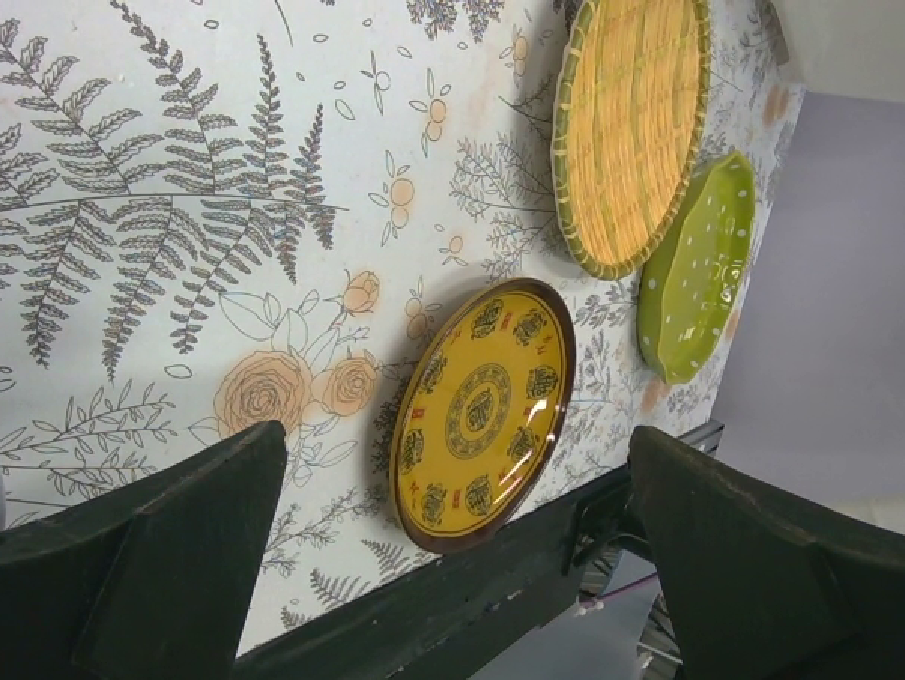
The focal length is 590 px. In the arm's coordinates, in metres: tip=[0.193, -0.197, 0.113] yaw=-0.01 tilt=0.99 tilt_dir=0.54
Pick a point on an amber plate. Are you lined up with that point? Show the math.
Amber plate: at (477, 411)
Spot straight below the gripper: (241, 348)
Offset right in the image ≈ 0.127 m
Offset up in the image ≈ -0.076 m
Image right, in the arm's axes = (cos(yaw), sin(yaw)) = (cos(-0.01), sin(-0.01)) = (1.000, -0.010)
Image up, in the arm's axes = (-sin(yaw), cos(yaw)) = (0.010, 1.000)
Move = offset right * image right + offset up * image up = 0.127 * (1.000, -0.010) + (-0.076) * (0.010, 1.000) = (0.126, -0.077) m
Target = tip + move = (0.193, -0.197) + (0.126, -0.077) = (0.319, -0.274) m
Distance to move = sqrt(0.126^2 + (-0.077)^2) = 0.148 m
Lined up (within 0.02 m)? 0.148 >= 0.02, so no
